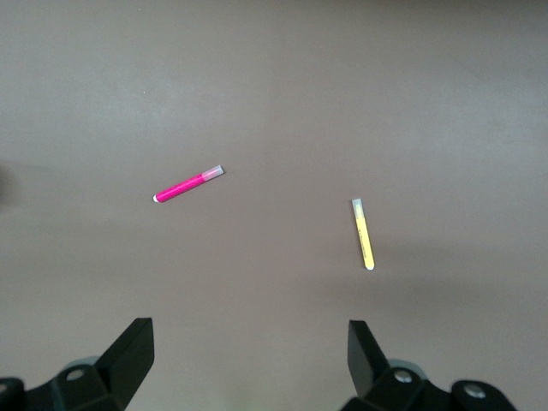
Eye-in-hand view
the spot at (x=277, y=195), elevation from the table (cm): 0.0
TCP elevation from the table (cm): 43.5
